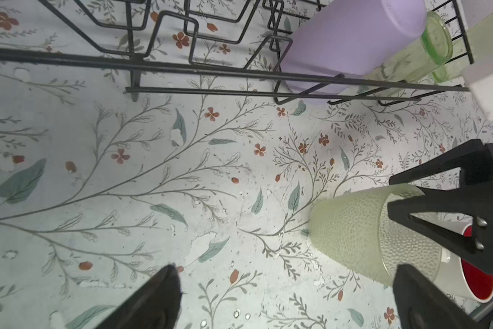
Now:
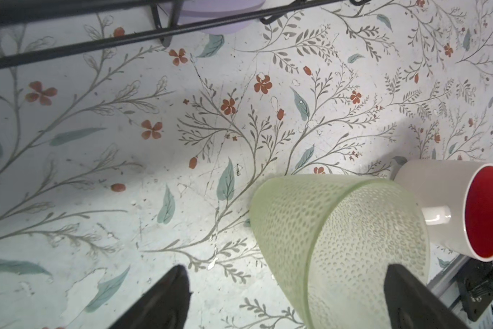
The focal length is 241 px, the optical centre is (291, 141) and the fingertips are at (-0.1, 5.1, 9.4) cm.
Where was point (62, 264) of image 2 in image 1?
[194, 220]
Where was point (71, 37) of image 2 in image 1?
[232, 88]
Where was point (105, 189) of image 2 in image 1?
[228, 179]
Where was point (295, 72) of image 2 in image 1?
[343, 137]
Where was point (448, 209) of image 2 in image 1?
[448, 252]
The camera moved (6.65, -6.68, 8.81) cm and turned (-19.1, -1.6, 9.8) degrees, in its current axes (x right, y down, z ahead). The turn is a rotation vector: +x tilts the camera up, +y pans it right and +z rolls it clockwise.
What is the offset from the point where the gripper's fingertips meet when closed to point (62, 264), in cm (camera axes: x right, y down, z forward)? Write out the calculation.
Match in image 1: (194, 220)
Lens distortion: small
Without the rotation = (194, 220) rotated by (19.1, 1.6, -9.8) degrees = (214, 151)
Parallax in x = 214 − 62 = 152 px
Pixels from centre = 214 − 291 = -77 px
Depth = (focal length × move right − pixels from centre × move ahead) / parallax = (241 × 6.65 − (-77) × 8.81) / 152 = (1602.65 − (-678.37)) / 152 = 2281.02 / 152 = 15.0 cm
Right of the camera ≈ -14.2 cm
Down from the camera ≈ 7.2 cm
Offset = (right, down, depth) − fingertips = (-14.2, 7.2, 15.0) − (-0.1, 5.1, 9.4) = (-14.1, 2.1, 5.6) cm
Between the fingers? no
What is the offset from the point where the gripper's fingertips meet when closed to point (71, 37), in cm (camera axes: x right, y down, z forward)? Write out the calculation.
Match in image 1: (232, 88)
Lens distortion: small
Without the rotation = (232, 88) rotated by (19.1, 1.6, -9.8) degrees = (215, 7)
Parallax in x = 215 − 71 = 144 px
Pixels from centre = 215 − 291 = -76 px
Depth = (focal length × move right − pixels from centre × move ahead) / parallax = (241 × 6.65 − (-76) × 8.81) / 144 = (1602.65 − (-669.56)) / 144 = 2272.21 / 144 = 15.8 cm
Right of the camera ≈ -14.4 cm
Down from the camera ≈ -6.4 cm
Offset = (right, down, depth) − fingertips = (-14.4, -6.4, 15.8) − (-0.1, 5.1, 9.4) = (-14.3, -11.5, 6.4) cm
Between the fingers? no
